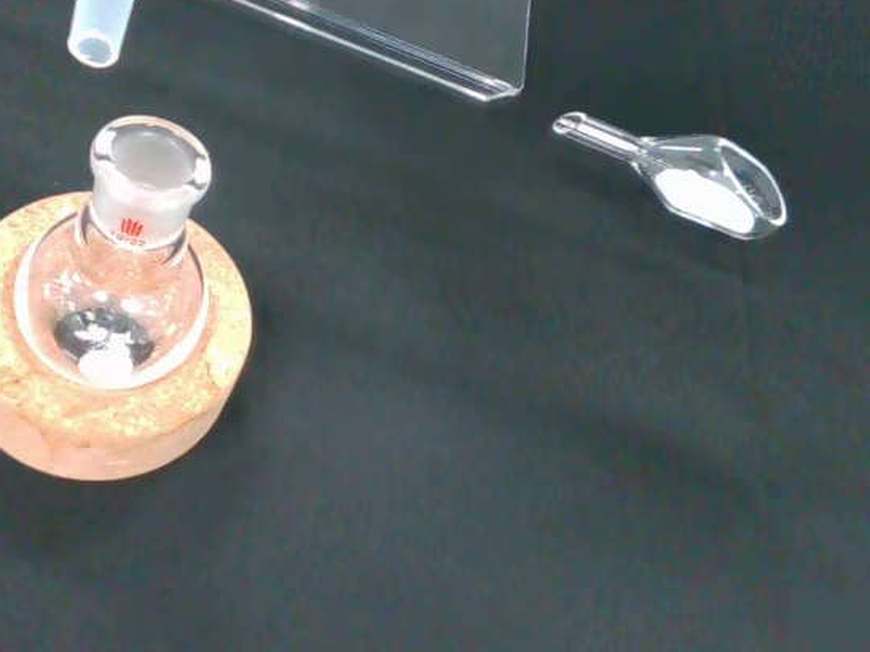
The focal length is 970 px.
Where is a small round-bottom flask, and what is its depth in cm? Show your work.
Location: (110, 292)
Endpoints: (27, 251), (195, 255)
Apparent size = √((195 - 27)² + (255 - 251)²) = 168 px
True size ≈ 4.3 cm
Depth = focal length × true size / apparent size = 970 × 4.3 / 168 = 24.8 cm
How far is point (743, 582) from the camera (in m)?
0.327
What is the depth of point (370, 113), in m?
0.385
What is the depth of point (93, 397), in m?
0.249
